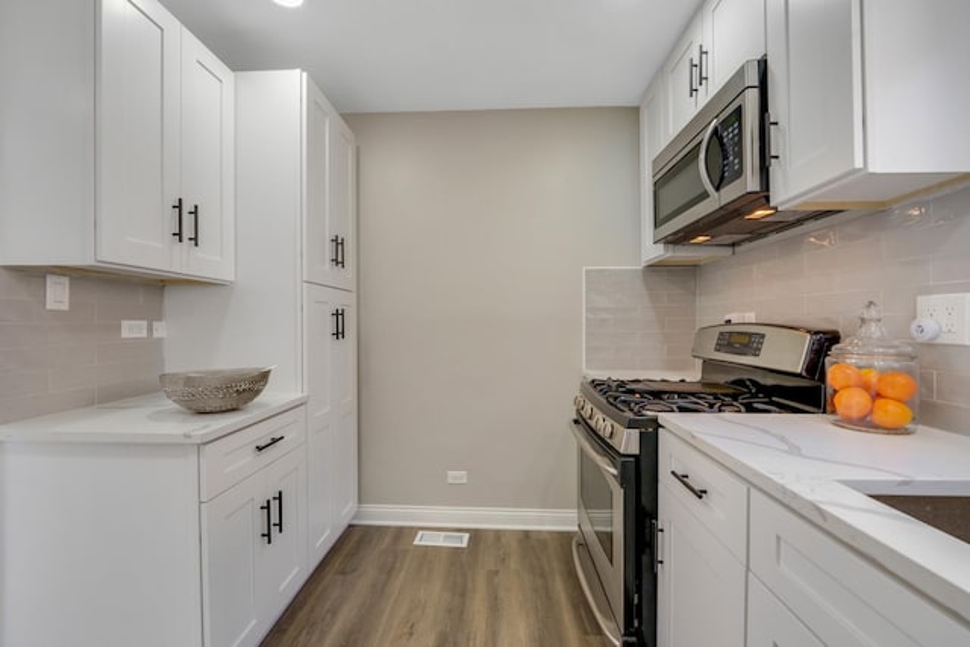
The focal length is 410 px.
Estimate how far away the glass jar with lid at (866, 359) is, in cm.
108.9
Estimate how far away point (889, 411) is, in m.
1.030
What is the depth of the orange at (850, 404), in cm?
109.2
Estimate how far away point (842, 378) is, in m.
1.130
